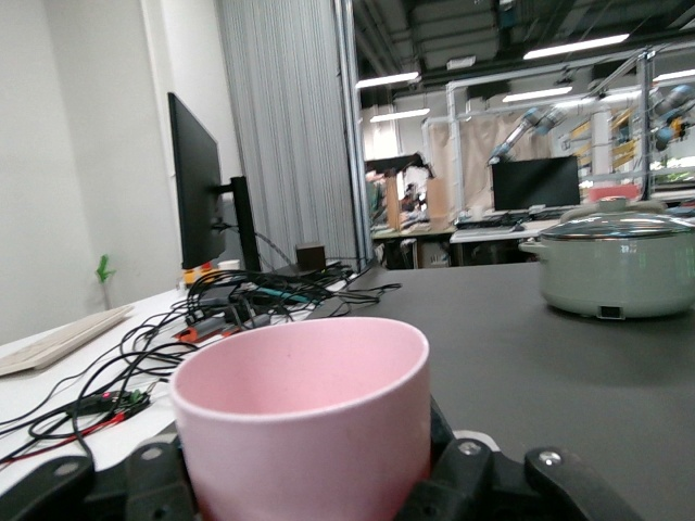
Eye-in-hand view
the spot at (584, 481) distance from the pot at (619, 271):
65 cm
the pot at (619, 271) depth value:
64 cm
true distance the spot at (517, 177) to the spot at (162, 29):
224 cm
depth gap the spot at (263, 80) vs the spot at (162, 29):
45 cm
the spot at (507, 211) distance from lens:
276 cm
